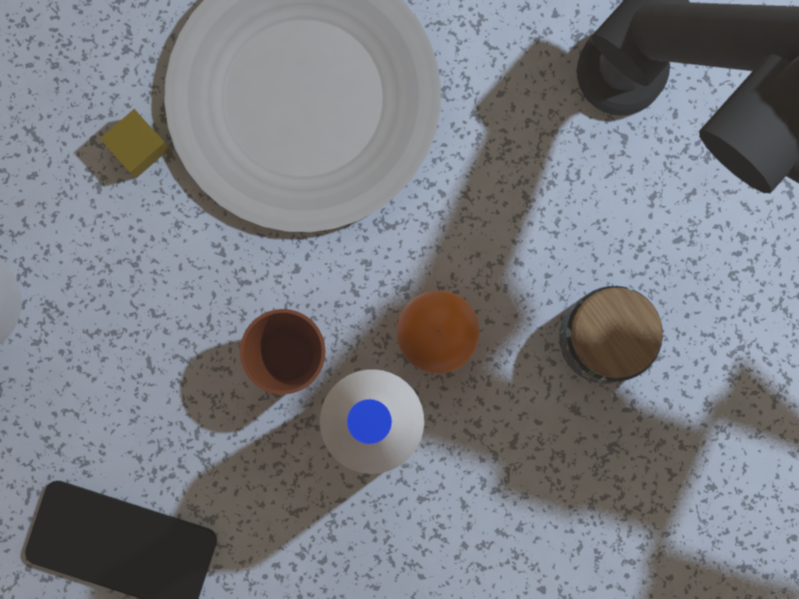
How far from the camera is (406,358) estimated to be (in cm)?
151.6

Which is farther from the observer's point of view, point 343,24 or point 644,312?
point 343,24

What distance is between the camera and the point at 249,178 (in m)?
1.552

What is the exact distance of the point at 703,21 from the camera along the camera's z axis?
1.255m

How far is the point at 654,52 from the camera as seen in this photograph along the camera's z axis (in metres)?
1.346

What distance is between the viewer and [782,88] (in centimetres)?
108.9

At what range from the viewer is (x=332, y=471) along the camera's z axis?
1.546 meters

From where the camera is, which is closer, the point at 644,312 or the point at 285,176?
the point at 644,312

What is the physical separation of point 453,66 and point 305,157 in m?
0.146

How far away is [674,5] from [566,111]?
0.833 ft

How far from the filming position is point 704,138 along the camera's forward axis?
1.126 metres

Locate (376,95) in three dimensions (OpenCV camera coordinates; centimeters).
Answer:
(-1.9, -17.1, 156.3)

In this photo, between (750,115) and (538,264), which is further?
(538,264)

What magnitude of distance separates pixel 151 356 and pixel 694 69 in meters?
0.513

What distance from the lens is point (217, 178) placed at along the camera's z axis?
5.073 ft

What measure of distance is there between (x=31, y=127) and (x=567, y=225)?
456 mm

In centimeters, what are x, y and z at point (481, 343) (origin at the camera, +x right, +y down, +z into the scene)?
(6.8, 3.7, 155.3)
